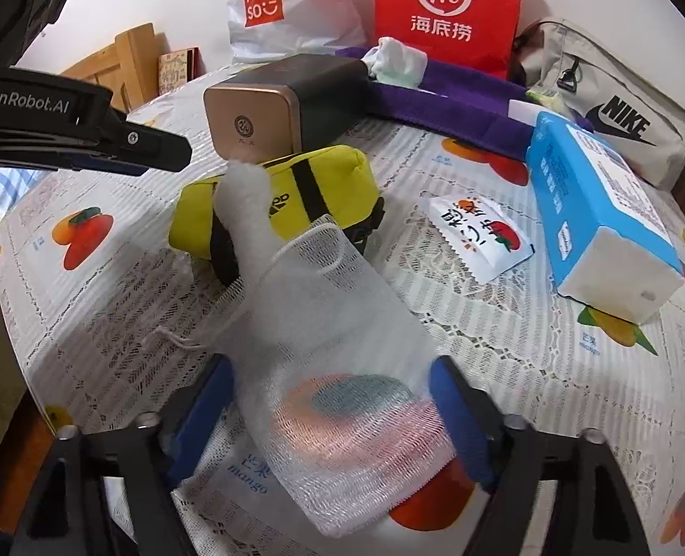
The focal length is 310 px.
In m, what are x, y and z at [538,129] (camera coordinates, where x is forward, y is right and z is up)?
(0.193, 0.165, 0.124)

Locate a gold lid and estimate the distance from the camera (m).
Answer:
(275, 101), 0.161 m

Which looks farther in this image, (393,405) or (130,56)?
(130,56)

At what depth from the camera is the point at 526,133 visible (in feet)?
0.700

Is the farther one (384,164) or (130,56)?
(130,56)

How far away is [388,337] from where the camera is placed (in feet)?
0.418

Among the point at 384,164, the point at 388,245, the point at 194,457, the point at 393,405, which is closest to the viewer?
the point at 194,457

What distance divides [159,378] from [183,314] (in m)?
0.034

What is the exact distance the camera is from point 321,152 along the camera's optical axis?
0.546 feet

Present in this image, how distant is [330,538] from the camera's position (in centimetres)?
7.6

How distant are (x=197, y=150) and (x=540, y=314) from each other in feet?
0.924

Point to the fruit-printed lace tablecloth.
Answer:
(547,338)

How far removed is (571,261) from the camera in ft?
0.424

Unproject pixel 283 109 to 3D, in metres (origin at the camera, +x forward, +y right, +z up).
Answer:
(0.163, -0.035, 0.103)

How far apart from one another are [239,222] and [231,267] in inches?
0.75

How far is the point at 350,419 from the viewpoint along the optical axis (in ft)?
0.343

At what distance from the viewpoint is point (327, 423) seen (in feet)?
0.338

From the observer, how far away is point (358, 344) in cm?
12.4

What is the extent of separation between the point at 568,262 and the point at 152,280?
22.7cm
